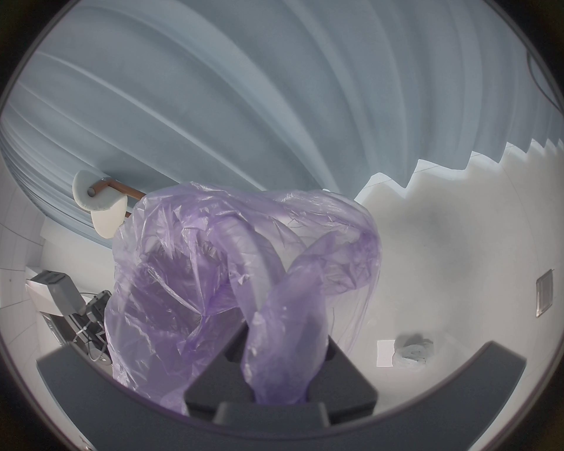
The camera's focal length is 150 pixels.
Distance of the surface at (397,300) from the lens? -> About 33.7 centimeters
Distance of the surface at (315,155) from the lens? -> About 34.4 centimeters
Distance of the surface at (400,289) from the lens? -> About 34.3 centimeters
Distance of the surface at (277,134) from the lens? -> About 36.9 centimeters
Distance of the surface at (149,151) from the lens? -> About 31.7 centimeters
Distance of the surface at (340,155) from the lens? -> About 36.9 centimeters
